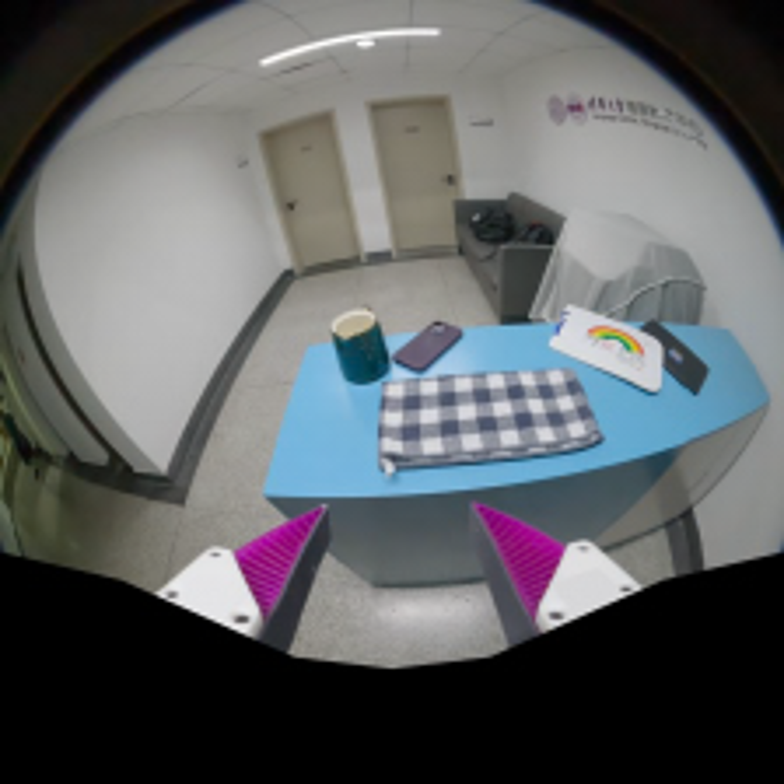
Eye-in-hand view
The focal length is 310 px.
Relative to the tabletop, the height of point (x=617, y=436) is 0.0 cm.
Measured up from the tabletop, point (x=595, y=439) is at 2.0 cm.
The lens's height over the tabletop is 41.3 cm.
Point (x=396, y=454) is 1.8 cm above the tabletop.
